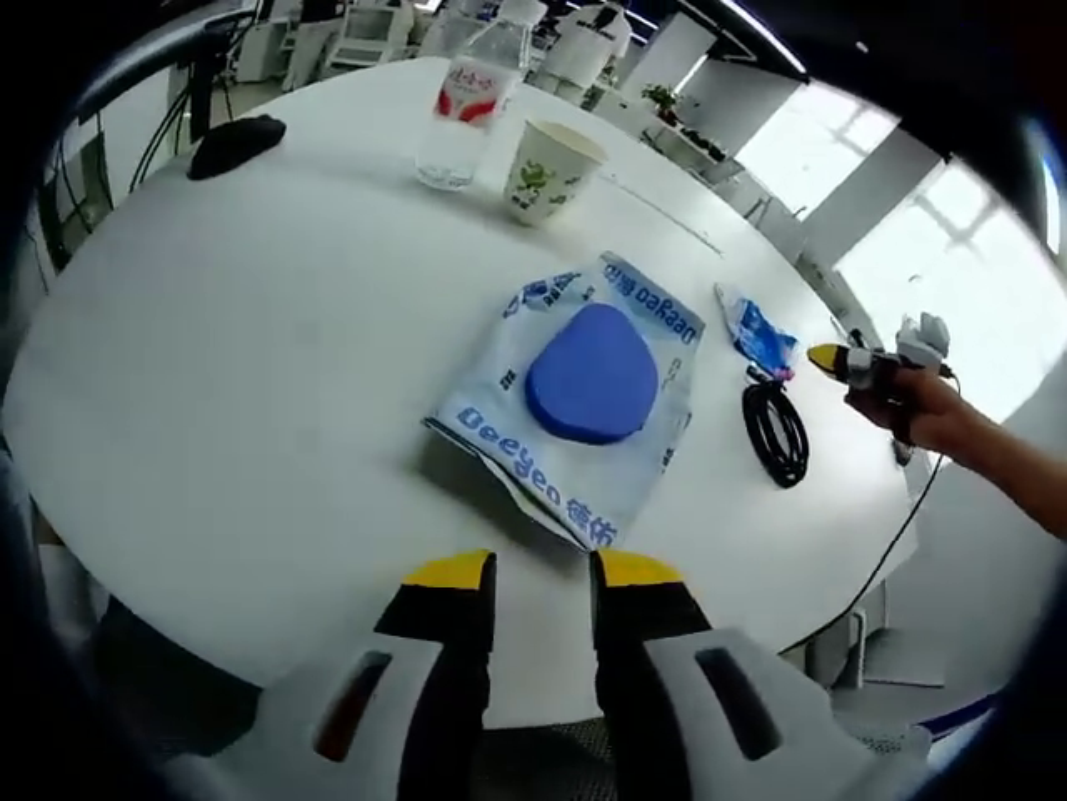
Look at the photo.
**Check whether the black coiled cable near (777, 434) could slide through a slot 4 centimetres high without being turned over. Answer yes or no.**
Yes.

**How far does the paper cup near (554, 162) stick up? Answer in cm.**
Around 8.1 centimetres.

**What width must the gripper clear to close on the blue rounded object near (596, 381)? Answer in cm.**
Around 7.3 centimetres.

